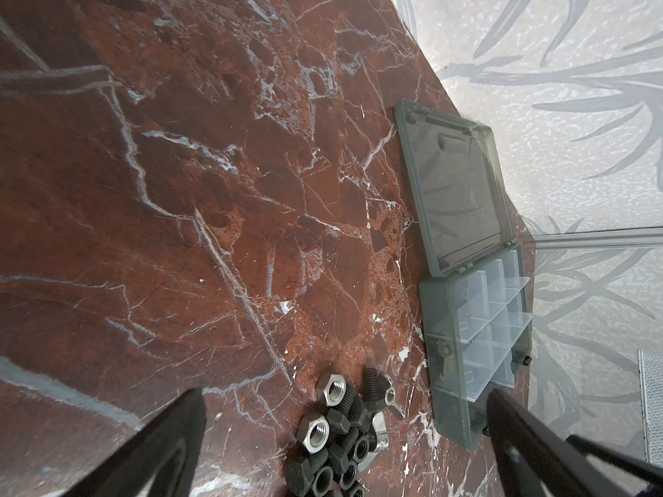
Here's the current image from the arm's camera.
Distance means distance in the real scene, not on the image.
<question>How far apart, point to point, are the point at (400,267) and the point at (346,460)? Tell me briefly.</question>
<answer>Estimated: 18.5 cm.</answer>
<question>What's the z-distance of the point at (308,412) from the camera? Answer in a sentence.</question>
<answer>The camera is 23.4 cm from the point at (308,412).</answer>
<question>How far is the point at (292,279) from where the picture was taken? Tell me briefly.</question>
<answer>About 22.9 cm from the camera.</answer>
